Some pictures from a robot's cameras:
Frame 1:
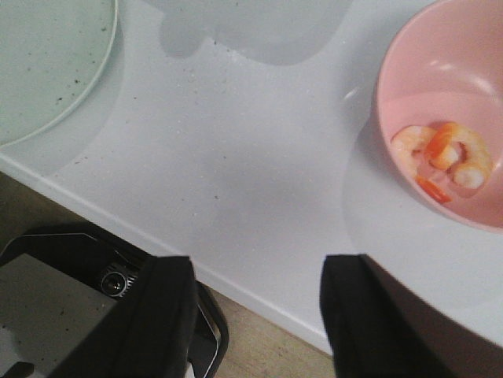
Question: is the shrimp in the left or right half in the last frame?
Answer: right

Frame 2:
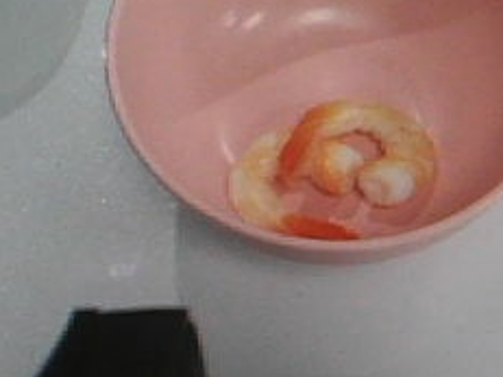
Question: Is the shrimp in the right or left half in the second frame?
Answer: right

